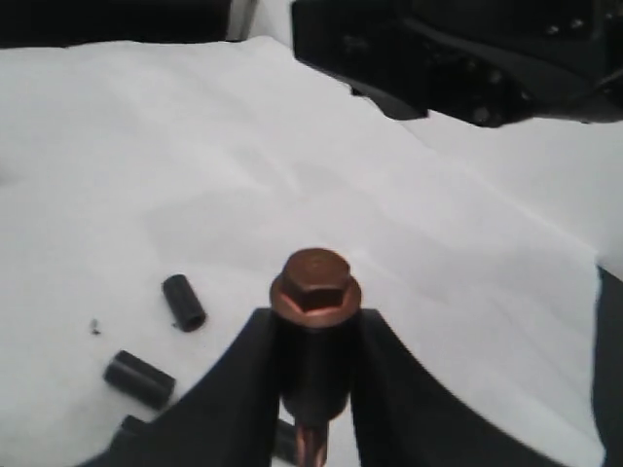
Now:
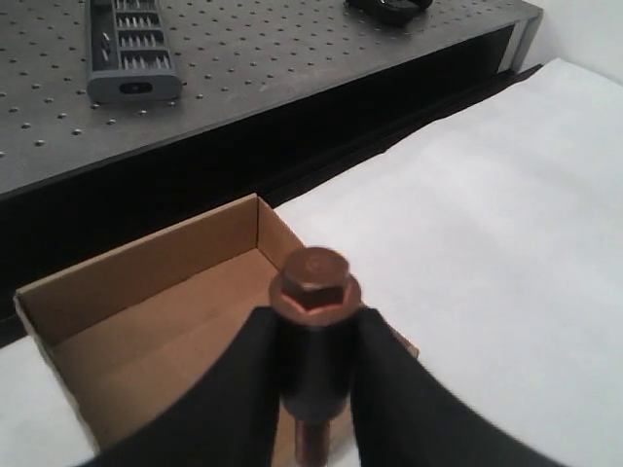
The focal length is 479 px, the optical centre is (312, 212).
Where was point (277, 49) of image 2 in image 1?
out of view
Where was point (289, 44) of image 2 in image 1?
out of view
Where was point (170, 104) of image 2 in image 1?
out of view
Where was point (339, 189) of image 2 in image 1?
out of view
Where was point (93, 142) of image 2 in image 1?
out of view
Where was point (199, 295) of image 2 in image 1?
out of view
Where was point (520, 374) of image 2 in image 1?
[81, 176]
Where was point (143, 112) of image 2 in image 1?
out of view
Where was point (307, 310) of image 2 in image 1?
moved
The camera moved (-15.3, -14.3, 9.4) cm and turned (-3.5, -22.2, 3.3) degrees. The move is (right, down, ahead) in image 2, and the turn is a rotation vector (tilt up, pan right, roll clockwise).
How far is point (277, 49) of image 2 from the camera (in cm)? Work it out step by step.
Match in image 1: out of view, so can't triangulate
Depth by eye ≈ 47.8 cm
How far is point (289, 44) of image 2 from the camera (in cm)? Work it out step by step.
Match in image 1: out of view, so can't triangulate
Depth by eye ≈ 48.9 cm
